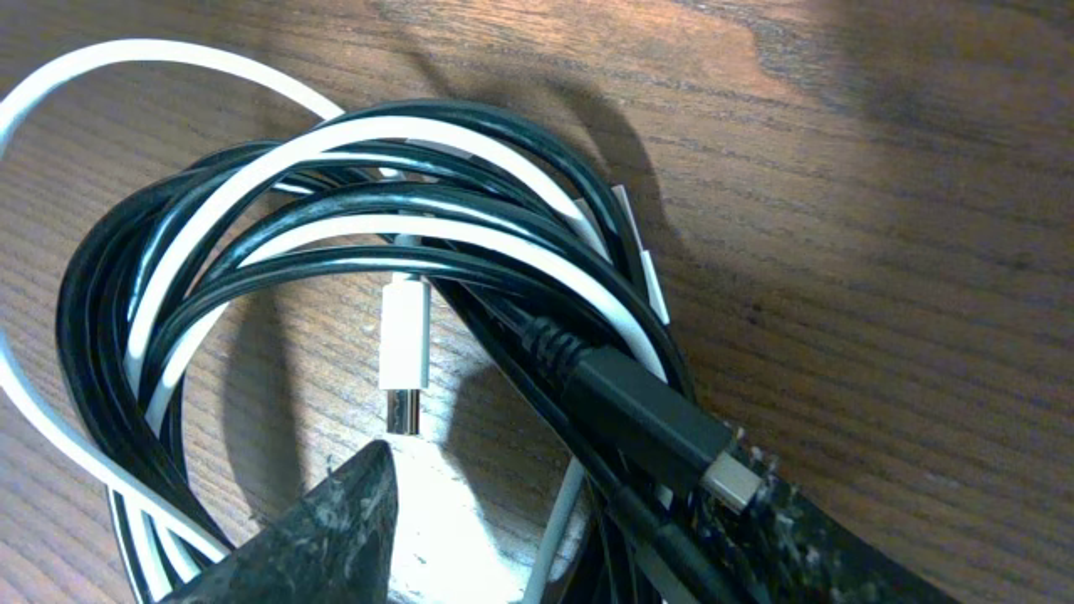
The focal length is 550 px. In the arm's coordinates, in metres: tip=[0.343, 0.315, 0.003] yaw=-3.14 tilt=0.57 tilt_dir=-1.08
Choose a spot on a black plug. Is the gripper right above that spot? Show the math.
Black plug: pixel (646, 411)
Going straight down, the gripper lands at: (545, 485)
Error right in the image: about 0.022 m
Error up in the image: about 0.019 m
Image right, in the arm's axes = (cos(yaw), sin(yaw)) = (cos(-3.14), sin(-3.14)) = (-1.000, -0.002)
Image up, in the arm's axes = (-sin(yaw), cos(yaw)) = (0.002, -1.000)
Move = error right * image right + error up * image up = 0.022 * (-1.000, -0.002) + 0.019 * (0.002, -1.000) = (-0.022, -0.019) m
Goal = tip + move = (0.343, 0.315) + (-0.022, -0.019) = (0.321, 0.296) m
Distance to move = sqrt((-0.022)^2 + (-0.019)^2) = 0.029 m
Lined up (within 0.02 m)? 0.029 >= 0.02, so no
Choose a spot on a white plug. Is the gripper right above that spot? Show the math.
White plug: pixel (403, 343)
Going straight down, the gripper lands at: (545, 485)
Error right in the image: about -0.017 m
Error up in the image: about 0.027 m
Image right, in the arm's axes = (cos(yaw), sin(yaw)) = (cos(-3.14), sin(-3.14)) = (-1.000, -0.002)
Image up, in the arm's axes = (-sin(yaw), cos(yaw)) = (0.002, -1.000)
Move = error right * image right + error up * image up = -0.017 * (-1.000, -0.002) + 0.027 * (0.002, -1.000) = (0.017, -0.027) m
Goal = tip + move = (0.343, 0.315) + (0.017, -0.027) = (0.360, 0.288) m
Distance to move = sqrt(0.017^2 + (-0.027)^2) = 0.032 m
Lined up (within 0.02 m)? 0.032 >= 0.02, so no
